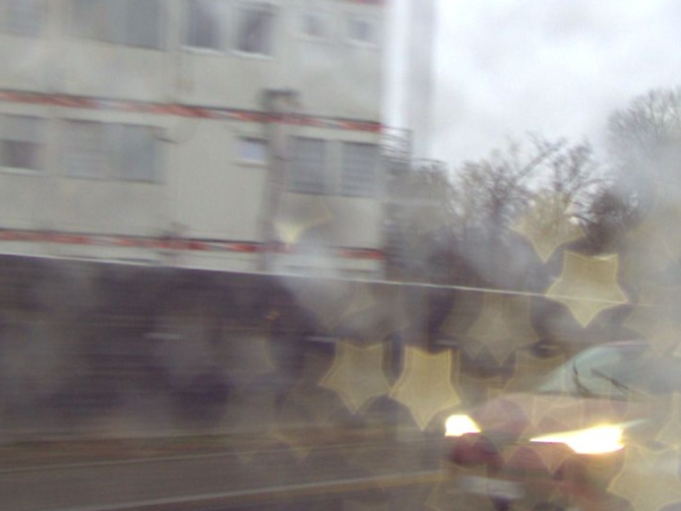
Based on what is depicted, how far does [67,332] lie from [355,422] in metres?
4.46

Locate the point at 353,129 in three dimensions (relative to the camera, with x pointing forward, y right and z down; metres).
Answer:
(22.43, 0.29, -2.74)

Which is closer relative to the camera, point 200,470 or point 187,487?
point 187,487

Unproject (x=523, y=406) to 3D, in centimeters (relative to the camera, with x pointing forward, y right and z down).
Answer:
(731, 138, 110)

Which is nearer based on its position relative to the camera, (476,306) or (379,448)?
(379,448)

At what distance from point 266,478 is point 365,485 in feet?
3.30

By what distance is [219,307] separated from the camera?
1255cm

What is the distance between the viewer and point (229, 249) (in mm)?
21606

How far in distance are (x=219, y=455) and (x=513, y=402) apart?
4.08m

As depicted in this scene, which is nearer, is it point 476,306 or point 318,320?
point 318,320

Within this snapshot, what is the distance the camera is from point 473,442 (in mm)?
7189

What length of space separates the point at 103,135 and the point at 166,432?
10707 millimetres

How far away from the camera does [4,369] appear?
10.7 m

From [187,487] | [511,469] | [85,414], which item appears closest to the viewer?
[511,469]

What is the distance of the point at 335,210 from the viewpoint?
72.9 feet

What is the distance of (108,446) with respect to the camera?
10735 millimetres

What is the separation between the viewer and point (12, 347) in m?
10.8

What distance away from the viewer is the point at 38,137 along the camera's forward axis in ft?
68.5

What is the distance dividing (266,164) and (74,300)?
10988mm

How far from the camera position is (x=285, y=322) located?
43.2ft

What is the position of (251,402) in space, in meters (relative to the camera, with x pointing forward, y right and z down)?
(12.81, -1.17, 1.87)

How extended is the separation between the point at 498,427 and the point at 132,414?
5.96 m

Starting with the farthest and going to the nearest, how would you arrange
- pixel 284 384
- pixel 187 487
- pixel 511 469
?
pixel 284 384 → pixel 187 487 → pixel 511 469
